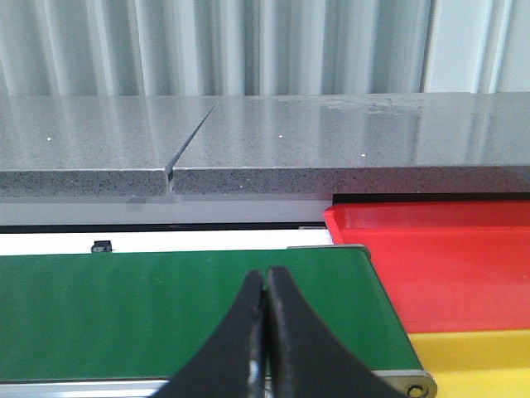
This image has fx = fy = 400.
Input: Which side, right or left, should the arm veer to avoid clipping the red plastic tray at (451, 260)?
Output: Left.
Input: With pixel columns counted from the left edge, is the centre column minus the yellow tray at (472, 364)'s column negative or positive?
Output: Negative.
